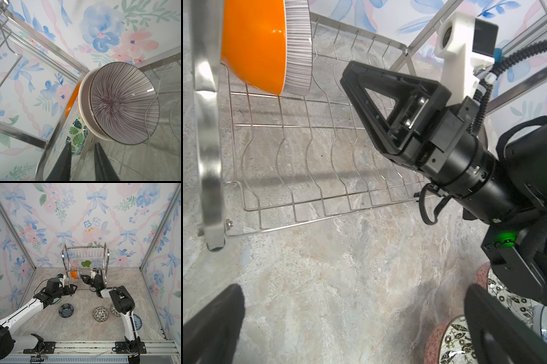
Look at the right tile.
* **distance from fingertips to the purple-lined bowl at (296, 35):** 206mm
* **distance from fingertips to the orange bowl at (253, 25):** 205mm
